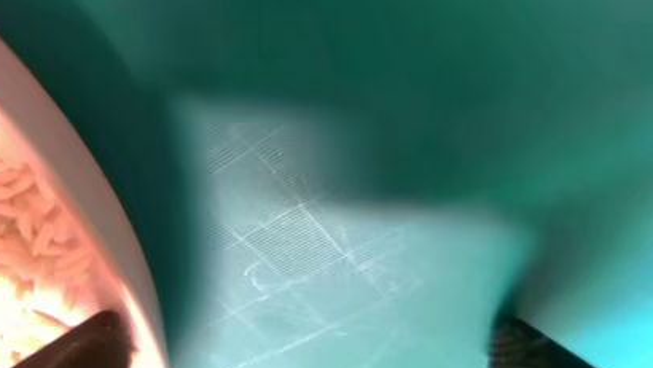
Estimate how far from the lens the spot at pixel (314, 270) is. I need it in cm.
Around 9.6 cm.
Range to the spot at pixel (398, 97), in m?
Somewhere near 0.077 m.
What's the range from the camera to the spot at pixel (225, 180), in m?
The spot at pixel (225, 180) sits about 0.086 m away.
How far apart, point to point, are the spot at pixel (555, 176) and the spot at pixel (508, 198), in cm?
Straight line: 0.8 cm.
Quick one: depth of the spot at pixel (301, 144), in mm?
It's roughly 81 mm from the lens.
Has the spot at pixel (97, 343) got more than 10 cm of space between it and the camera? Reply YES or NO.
NO.
